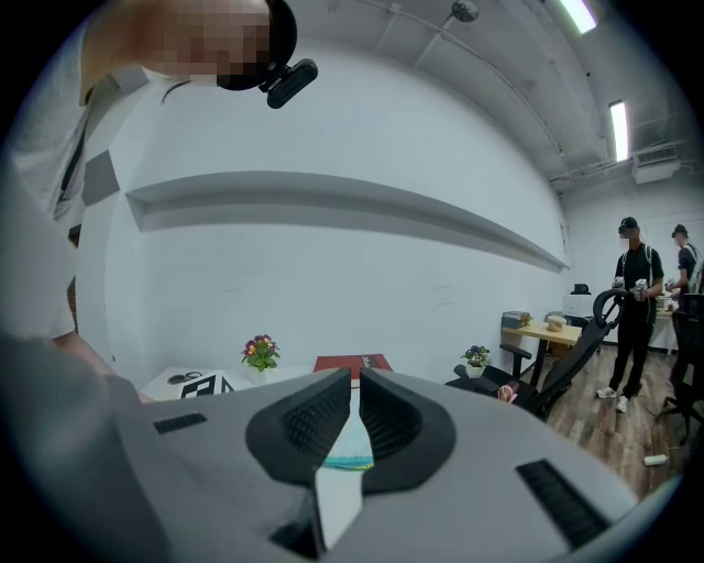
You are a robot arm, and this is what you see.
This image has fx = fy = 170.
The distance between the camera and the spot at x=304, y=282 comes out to 68.7 centimetres.
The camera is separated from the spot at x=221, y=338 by 57.9 centimetres.
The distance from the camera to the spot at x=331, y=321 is 72.0 centimetres.
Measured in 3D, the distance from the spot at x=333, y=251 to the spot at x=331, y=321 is 31.3 centimetres.
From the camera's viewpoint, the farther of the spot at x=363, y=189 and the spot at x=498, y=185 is the spot at x=498, y=185.
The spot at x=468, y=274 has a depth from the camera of 97.7 centimetres.
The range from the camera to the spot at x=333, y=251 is 72.6 centimetres.
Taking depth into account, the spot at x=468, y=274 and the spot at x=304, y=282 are 100.6 centimetres apart.
